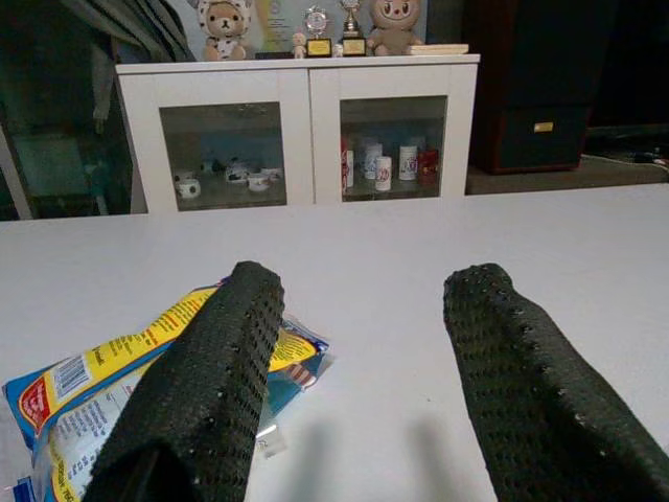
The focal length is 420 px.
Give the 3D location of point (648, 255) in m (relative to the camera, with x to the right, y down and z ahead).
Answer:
(0.289, 0.008, 0.390)

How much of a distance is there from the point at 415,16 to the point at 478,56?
0.962ft

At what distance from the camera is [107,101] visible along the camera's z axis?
1.124 meters

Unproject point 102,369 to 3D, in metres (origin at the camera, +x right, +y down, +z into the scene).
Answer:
(-0.108, 0.057, 0.195)

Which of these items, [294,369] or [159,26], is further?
[159,26]

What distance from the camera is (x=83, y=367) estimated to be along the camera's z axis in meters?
0.198

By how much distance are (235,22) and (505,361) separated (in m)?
1.112

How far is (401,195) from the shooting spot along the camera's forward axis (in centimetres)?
101.9

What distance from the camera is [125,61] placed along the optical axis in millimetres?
1090

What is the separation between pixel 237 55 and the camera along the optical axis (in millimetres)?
1033

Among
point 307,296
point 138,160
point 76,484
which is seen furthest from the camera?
point 138,160

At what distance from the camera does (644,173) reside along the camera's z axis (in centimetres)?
104.9

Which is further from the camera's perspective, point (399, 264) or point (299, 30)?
point (299, 30)

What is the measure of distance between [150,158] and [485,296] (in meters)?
0.907

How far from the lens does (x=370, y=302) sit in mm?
329

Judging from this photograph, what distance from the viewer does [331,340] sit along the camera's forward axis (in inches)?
11.29

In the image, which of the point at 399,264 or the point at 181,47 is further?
the point at 181,47

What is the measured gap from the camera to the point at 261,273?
0.306ft

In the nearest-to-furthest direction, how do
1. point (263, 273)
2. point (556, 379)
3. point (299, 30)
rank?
point (556, 379)
point (263, 273)
point (299, 30)

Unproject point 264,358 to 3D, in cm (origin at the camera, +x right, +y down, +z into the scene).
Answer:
(-1.5, 2.4, 8.9)

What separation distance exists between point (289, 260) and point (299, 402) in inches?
7.23

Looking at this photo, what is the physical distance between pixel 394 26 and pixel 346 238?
855mm

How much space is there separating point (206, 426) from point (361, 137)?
0.959 meters
